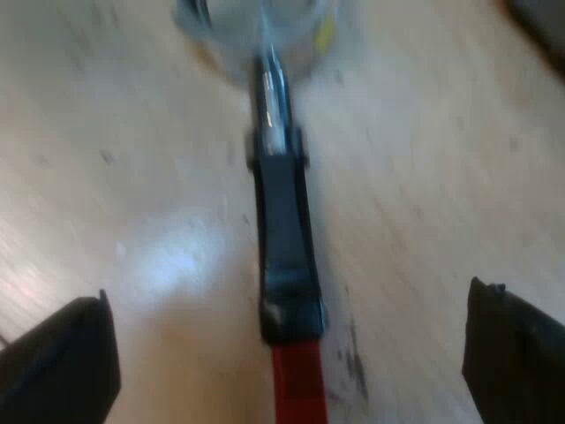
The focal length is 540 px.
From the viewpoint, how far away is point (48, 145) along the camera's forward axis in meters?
0.218

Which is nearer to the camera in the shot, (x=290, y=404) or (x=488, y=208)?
(x=290, y=404)

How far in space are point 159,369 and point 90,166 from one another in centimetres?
8.7

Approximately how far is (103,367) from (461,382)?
18.1 centimetres

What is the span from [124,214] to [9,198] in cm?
4.4

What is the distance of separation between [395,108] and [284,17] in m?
0.061

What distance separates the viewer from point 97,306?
10.0cm

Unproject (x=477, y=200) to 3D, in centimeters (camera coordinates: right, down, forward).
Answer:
(8.3, -1.0, 24.2)

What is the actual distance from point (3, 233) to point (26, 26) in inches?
3.29

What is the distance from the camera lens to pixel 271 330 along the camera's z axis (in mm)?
200

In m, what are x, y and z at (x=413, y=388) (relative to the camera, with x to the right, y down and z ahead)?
(0.053, 0.072, 0.235)

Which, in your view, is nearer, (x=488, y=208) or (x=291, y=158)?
(x=291, y=158)

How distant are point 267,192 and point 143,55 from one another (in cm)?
7.9

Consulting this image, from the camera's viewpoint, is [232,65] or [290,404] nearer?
[290,404]

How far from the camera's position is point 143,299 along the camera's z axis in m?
0.222

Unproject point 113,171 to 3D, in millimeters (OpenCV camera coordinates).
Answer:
(-72, -20, 222)

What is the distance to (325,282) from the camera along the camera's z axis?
232 mm

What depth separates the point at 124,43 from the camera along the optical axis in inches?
8.77

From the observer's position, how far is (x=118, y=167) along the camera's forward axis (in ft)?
0.728

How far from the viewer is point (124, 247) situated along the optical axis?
0.727ft

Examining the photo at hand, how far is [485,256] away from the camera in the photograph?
0.241m
